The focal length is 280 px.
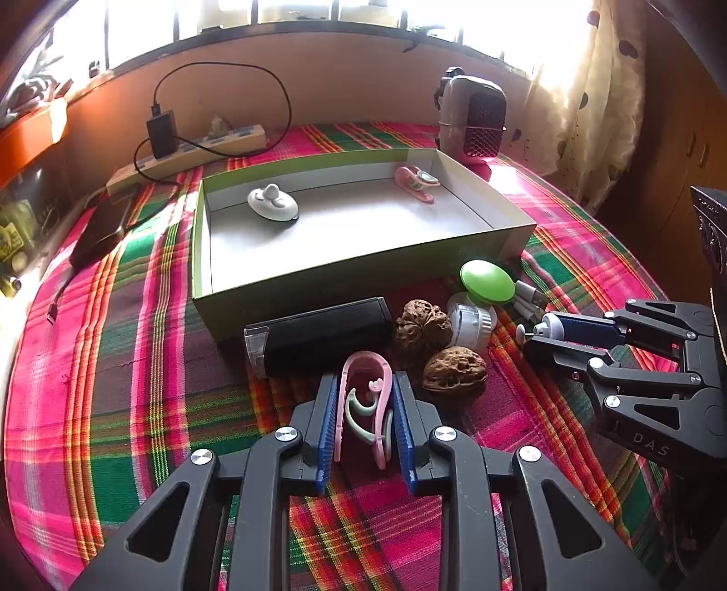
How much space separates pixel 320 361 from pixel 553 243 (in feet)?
0.86

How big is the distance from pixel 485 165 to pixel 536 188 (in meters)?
0.09

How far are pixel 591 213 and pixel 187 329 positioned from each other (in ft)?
3.19

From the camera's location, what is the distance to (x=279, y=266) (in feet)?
0.58

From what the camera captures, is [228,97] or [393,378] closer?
[393,378]

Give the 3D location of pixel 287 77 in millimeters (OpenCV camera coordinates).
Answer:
(-132, -402, 352)

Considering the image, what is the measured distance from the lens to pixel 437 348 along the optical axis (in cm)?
12.5

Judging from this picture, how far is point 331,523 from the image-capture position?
0.292 ft

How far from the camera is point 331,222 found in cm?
21.3

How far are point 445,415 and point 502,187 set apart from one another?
31.5 cm

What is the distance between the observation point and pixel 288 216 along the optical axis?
201mm

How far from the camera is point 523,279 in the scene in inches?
7.61

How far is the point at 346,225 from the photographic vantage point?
211 mm

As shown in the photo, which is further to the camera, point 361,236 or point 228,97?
point 228,97

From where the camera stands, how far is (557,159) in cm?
53.8

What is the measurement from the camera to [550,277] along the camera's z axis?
198 mm

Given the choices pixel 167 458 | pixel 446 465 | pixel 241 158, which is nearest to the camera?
pixel 446 465

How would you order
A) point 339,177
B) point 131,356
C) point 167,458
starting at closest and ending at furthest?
point 167,458
point 131,356
point 339,177

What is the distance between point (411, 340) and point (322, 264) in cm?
5.4

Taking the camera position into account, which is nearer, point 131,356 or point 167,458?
point 167,458

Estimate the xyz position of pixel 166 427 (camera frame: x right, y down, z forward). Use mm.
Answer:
(-98, 59, 105)

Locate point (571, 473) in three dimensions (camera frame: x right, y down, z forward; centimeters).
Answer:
(11.2, 8.8, 10.0)

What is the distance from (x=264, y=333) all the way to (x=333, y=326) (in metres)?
0.03
